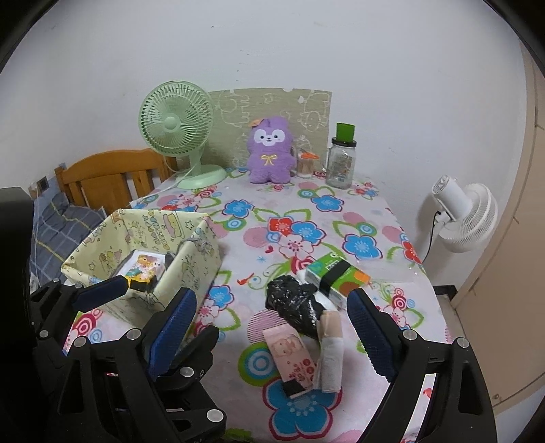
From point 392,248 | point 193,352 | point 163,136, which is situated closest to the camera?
point 193,352

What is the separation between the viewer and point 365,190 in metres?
0.588

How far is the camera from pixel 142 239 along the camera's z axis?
321 mm

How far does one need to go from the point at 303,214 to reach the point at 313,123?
354mm

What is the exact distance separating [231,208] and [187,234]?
0.661ft

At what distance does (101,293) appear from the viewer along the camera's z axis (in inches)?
4.51

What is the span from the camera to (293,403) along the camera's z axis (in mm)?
157

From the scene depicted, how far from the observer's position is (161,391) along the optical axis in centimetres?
6.0

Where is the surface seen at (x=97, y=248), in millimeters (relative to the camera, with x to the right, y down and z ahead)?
(-282, 38, 250)

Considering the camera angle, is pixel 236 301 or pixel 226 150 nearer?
pixel 236 301

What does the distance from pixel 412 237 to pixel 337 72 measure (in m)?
0.750

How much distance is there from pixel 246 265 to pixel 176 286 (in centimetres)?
15.1

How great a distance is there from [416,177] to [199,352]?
33.95 inches

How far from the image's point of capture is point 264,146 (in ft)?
1.904

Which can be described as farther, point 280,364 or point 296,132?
point 296,132

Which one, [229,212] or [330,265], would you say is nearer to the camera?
[330,265]

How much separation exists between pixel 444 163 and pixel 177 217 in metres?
0.911

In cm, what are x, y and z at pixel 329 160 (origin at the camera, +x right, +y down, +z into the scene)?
(16.1, -17.3, 56.6)

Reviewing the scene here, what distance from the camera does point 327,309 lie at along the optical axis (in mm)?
218

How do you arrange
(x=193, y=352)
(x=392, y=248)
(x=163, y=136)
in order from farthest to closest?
(x=163, y=136), (x=392, y=248), (x=193, y=352)

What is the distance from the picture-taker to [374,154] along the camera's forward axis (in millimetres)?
652

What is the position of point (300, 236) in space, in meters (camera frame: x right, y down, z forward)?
(0.053, 0.029, 0.399)

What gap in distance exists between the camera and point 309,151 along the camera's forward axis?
0.684 meters
